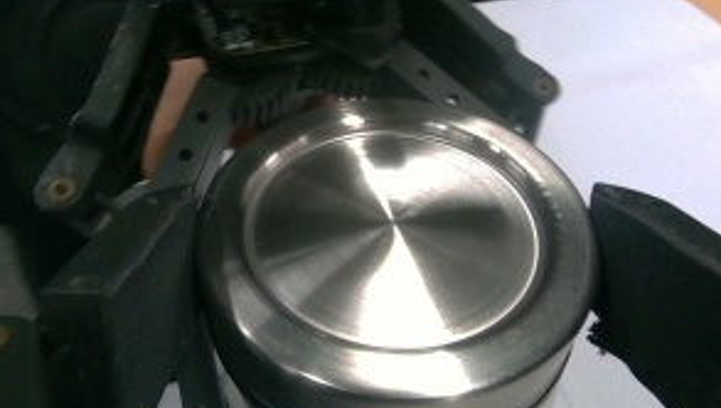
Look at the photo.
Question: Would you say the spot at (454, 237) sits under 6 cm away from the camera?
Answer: no

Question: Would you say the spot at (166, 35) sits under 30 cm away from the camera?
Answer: yes

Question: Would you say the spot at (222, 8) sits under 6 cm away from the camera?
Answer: no

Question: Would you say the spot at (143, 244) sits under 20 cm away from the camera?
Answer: yes

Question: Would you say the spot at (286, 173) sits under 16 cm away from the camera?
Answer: yes

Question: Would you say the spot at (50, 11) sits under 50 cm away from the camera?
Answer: yes

